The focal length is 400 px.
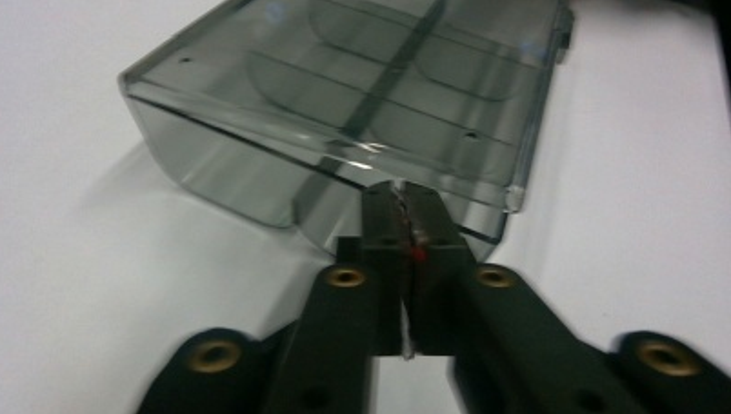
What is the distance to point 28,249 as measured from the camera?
0.449ft

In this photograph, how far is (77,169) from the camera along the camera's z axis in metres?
0.159

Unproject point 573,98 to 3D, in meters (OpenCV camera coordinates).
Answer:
(0.117, -0.061, 0.221)

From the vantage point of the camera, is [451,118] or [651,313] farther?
[451,118]

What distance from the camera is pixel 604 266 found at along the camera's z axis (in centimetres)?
15.7

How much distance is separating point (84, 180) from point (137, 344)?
0.076 m

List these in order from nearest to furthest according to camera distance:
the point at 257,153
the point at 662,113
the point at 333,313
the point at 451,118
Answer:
the point at 333,313 → the point at 257,153 → the point at 451,118 → the point at 662,113

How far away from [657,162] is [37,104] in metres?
0.298

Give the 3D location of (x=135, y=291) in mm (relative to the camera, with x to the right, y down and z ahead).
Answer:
(-78, 29, 132)

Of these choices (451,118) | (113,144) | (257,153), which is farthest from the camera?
(451,118)

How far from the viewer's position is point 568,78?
0.232 m

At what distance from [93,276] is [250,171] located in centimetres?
6.7

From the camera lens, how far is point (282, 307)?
13.4cm

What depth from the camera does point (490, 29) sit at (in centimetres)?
23.9

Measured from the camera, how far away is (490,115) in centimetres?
19.9

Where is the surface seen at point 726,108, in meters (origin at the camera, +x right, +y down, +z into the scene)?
(0.210, -0.058, 0.230)

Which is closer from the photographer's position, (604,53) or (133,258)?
(133,258)

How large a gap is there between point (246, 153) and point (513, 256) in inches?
4.21

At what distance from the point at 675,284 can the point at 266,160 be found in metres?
0.162

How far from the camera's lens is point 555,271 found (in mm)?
153

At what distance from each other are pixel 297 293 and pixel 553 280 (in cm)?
9.6

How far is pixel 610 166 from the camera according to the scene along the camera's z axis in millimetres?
191

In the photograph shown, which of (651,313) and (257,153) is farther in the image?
(651,313)
